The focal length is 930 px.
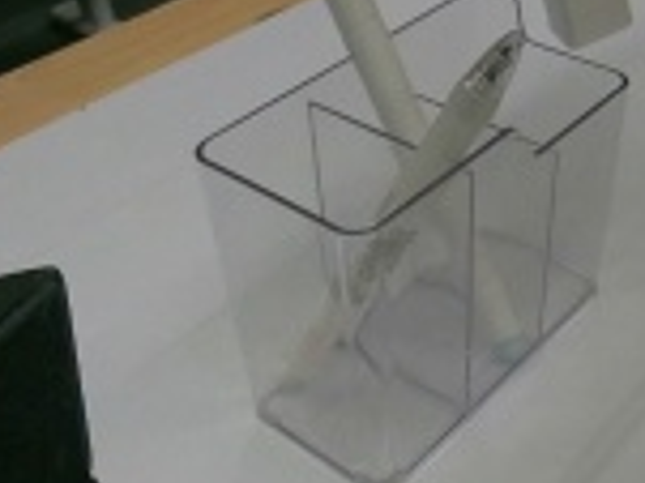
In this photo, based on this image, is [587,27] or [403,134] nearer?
[587,27]

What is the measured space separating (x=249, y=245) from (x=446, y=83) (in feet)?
0.342

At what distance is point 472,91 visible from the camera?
221mm

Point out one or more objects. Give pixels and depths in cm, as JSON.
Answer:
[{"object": "pen", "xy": [360, 19], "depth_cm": 26.5}]

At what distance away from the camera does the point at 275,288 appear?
0.250 meters

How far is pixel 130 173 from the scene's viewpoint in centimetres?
42.9

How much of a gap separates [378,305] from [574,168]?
0.087 meters

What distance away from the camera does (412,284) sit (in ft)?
0.784

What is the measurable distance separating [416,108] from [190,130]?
7.64 inches

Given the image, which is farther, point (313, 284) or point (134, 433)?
point (134, 433)

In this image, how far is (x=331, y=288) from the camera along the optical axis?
0.232 metres

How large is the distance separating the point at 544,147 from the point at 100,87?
0.330m

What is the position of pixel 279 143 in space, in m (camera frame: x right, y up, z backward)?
(-0.011, 0.027, -0.268)

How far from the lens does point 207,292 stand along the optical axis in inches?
14.19

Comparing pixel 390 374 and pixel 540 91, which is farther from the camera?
pixel 540 91

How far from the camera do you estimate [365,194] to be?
271 millimetres

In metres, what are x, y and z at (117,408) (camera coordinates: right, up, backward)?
(-0.068, -0.057, -0.317)

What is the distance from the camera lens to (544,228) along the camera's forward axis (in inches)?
11.05
